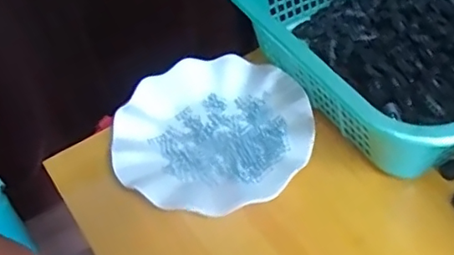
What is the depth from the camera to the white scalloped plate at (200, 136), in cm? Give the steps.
Opposite edges: (111, 133), (315, 133)
True size across the line of sight ≈ 19.4 cm
Size in pixels = 315 - 111 = 204 px
Focal length ≈ 560 px
Distance = focal length × true size / size in pixels = 560 × 19.4 / 204 = 53.3 cm
